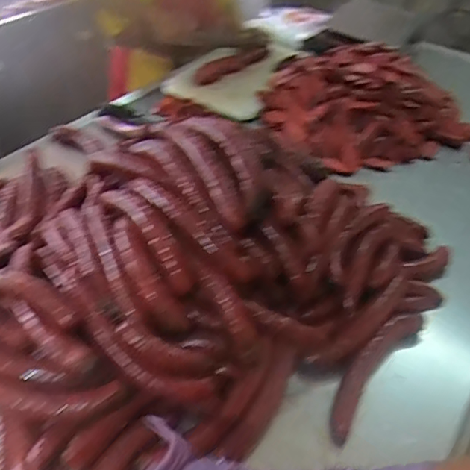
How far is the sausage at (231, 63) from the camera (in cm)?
146.9
